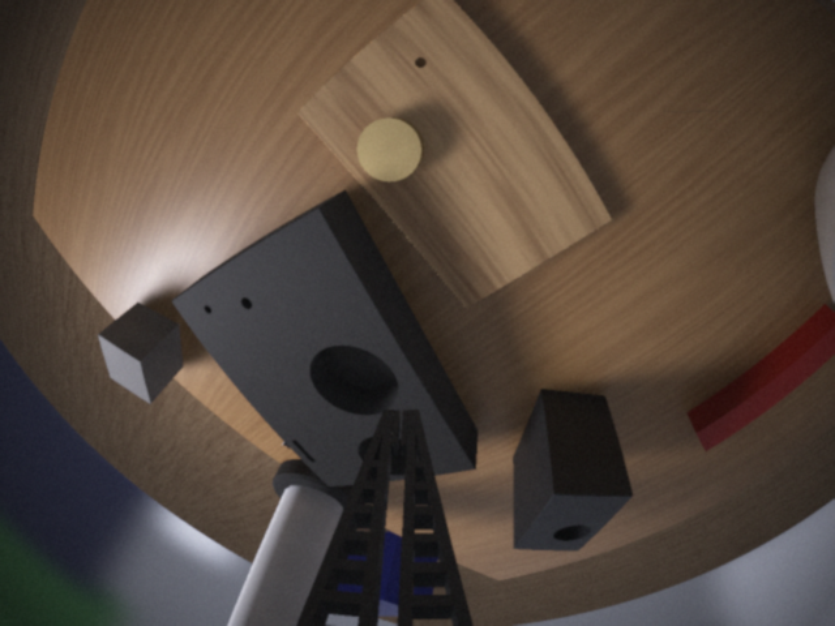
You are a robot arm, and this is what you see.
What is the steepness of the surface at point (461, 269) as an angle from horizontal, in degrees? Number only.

0

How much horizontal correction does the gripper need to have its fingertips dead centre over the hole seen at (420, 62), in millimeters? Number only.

117

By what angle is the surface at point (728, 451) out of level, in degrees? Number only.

0

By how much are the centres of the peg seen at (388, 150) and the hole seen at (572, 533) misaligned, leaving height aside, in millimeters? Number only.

215

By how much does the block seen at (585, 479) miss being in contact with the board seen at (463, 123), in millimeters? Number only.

77

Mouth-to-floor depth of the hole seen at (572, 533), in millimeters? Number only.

7

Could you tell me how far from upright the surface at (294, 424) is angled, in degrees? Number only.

90

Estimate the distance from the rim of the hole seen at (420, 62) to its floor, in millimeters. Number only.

4

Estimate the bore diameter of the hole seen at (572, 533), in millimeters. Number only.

23

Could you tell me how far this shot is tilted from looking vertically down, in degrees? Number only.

33

